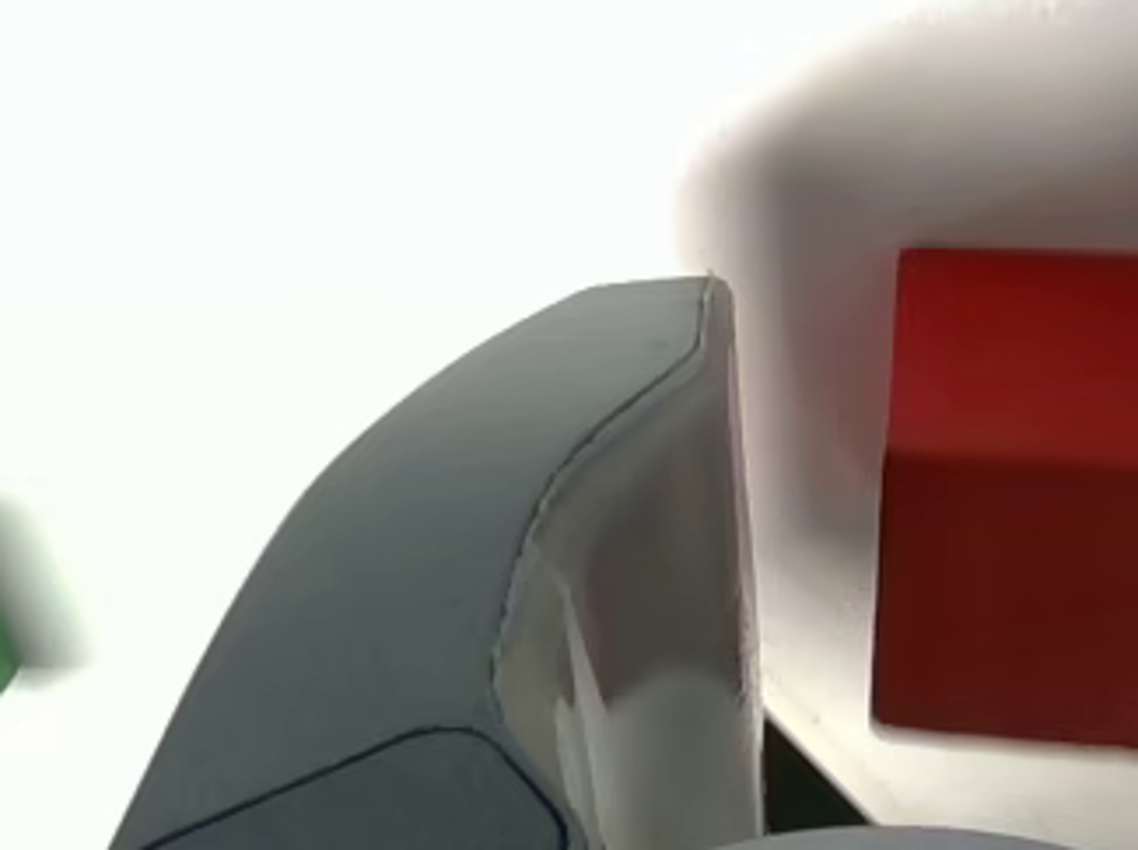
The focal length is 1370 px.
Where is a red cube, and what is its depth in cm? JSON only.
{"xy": [1101, 466], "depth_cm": 12.5}
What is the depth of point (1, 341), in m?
0.191
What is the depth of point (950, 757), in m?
0.211
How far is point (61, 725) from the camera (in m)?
0.243
